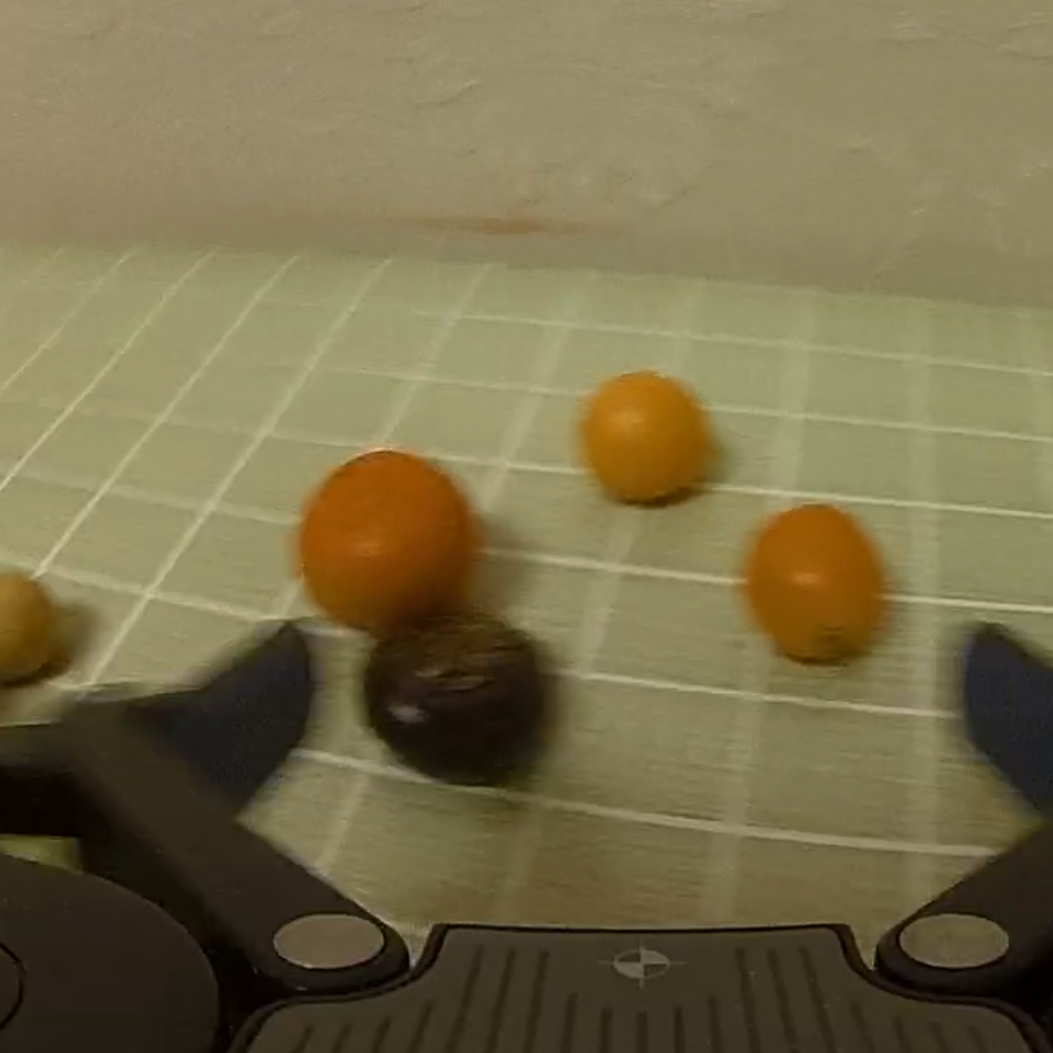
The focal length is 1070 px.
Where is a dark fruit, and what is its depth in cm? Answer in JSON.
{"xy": [457, 697], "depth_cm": 19.9}
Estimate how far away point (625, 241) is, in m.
0.396
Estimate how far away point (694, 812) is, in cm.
20.1
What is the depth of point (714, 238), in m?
0.388
